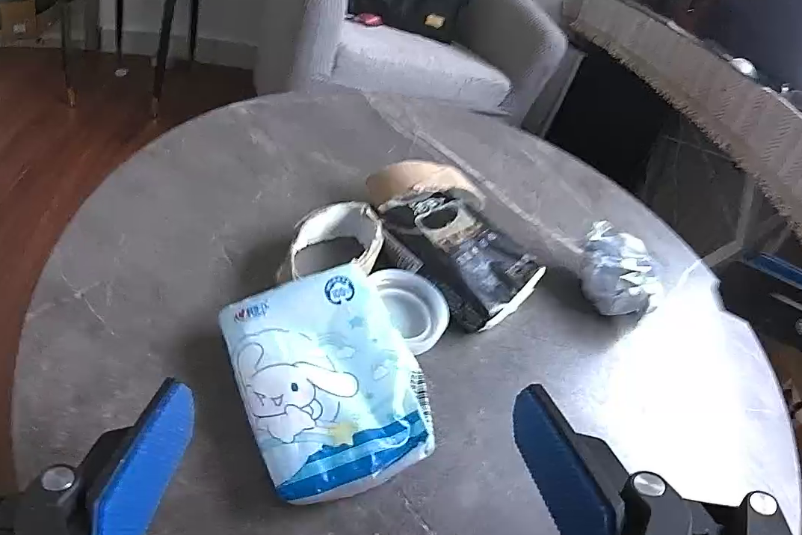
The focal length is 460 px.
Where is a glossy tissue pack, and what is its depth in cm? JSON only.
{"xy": [328, 391], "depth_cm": 14.2}
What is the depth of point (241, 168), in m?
0.25
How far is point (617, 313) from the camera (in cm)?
22.6
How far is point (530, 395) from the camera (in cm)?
10.1
